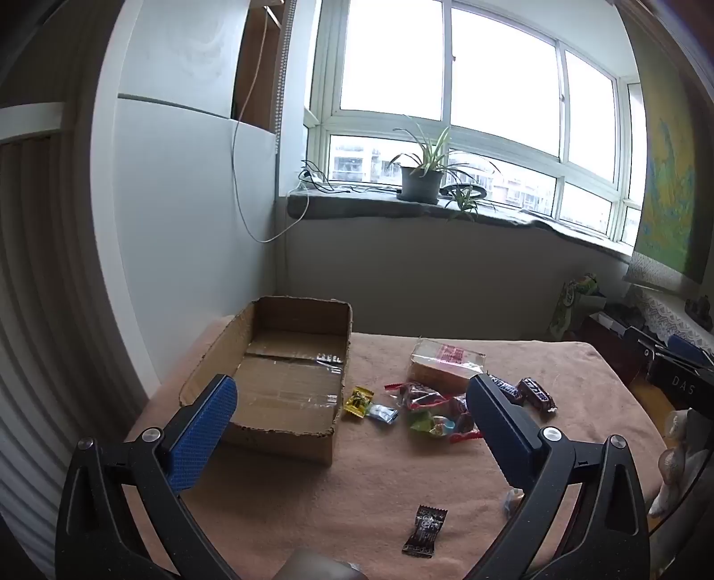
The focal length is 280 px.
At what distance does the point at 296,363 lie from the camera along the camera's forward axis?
392 millimetres

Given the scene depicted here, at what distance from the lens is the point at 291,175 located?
0.913 m

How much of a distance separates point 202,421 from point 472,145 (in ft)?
5.747

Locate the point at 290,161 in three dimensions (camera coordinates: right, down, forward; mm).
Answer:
(-220, -482, 876)

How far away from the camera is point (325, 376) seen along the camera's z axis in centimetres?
37.3

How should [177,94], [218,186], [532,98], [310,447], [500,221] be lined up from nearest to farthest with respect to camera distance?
[310,447] → [177,94] → [218,186] → [500,221] → [532,98]

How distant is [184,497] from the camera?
0.587 ft

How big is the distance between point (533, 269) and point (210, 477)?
1083mm

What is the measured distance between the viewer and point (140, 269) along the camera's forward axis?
28.0 cm

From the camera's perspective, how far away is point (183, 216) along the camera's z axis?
36.5cm

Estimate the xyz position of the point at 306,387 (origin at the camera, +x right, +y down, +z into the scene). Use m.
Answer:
(-0.061, 0.122, 0.350)

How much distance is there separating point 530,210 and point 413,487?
6.060 feet

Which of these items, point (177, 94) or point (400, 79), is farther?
point (400, 79)

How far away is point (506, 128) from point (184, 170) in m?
1.792

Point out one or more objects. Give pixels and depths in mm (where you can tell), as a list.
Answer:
- wrapped sandwich (446, 364): 352 mm
- yellow candy (358, 400): 331 mm
- blue-white candy (383, 412): 317 mm
- dark brown candy (424, 531)

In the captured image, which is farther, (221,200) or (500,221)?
(500,221)

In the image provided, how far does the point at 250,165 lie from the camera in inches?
23.08

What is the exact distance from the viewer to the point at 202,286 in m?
0.454
